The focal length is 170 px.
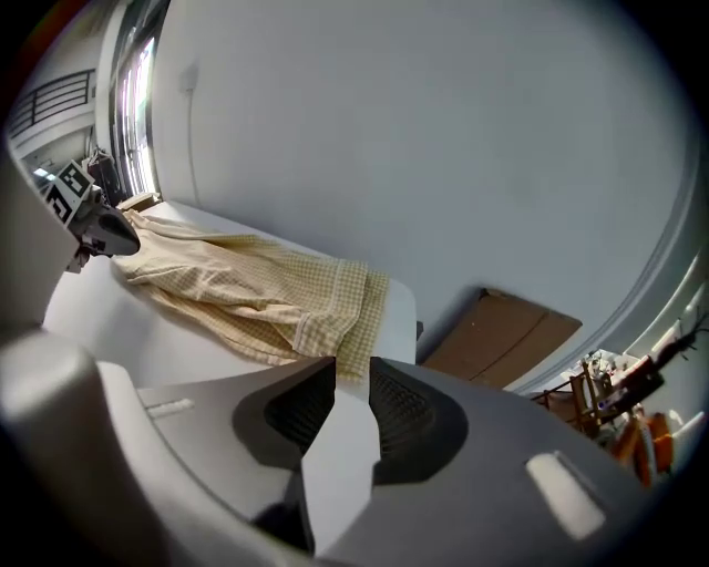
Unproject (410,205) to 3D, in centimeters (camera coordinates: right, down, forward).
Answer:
(11.9, -15.8, 33.7)

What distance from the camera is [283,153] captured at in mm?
331

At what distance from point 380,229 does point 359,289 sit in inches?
8.00

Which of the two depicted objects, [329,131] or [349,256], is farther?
[349,256]

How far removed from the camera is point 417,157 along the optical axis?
27.7 cm

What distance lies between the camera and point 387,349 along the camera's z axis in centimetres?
17.5

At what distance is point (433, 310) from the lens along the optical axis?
0.485 meters

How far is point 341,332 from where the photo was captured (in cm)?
17.4

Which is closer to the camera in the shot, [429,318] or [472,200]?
[472,200]

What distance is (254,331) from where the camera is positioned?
167 millimetres

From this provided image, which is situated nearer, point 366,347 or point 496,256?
point 366,347

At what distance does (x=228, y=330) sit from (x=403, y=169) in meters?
0.395

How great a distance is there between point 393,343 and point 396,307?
62mm

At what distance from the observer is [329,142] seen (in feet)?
0.979

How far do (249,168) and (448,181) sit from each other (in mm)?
500

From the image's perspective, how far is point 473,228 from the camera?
1.059 ft

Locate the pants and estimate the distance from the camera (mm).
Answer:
[256,294], 208 mm

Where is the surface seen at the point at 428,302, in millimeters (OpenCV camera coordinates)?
(217, 73, 473)
